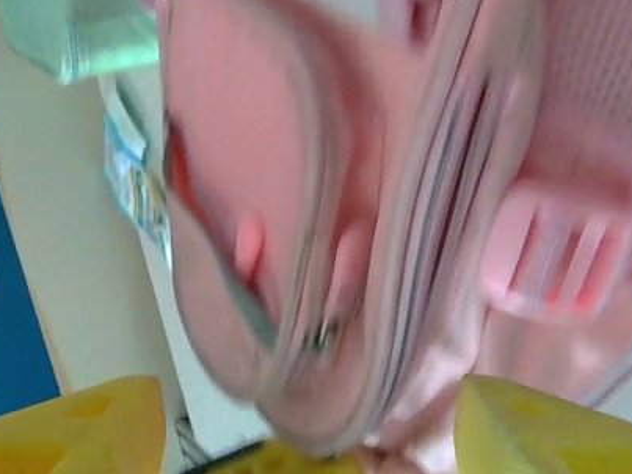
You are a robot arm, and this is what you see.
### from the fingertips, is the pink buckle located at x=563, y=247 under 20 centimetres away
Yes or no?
yes

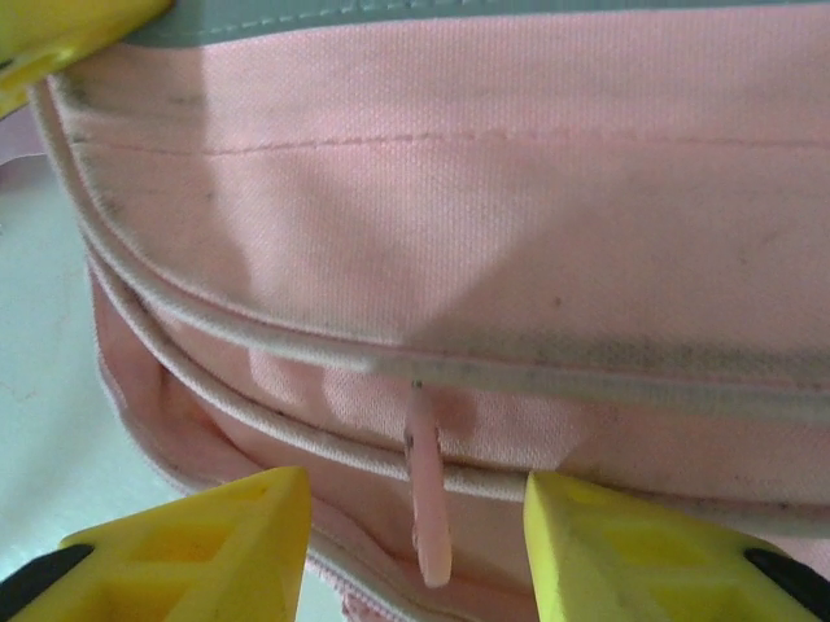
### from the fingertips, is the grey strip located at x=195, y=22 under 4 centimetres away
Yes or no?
no

